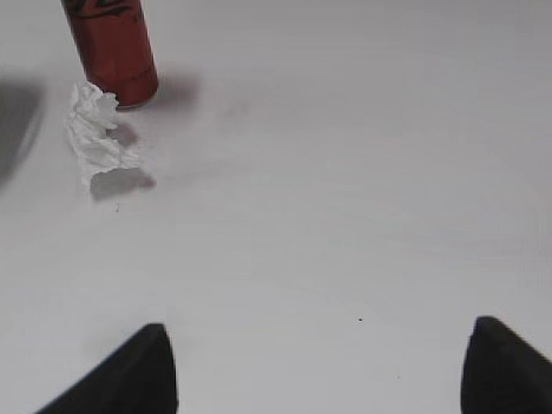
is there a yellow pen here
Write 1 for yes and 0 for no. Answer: 0
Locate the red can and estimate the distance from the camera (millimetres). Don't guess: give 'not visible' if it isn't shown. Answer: (109, 39), 428 mm
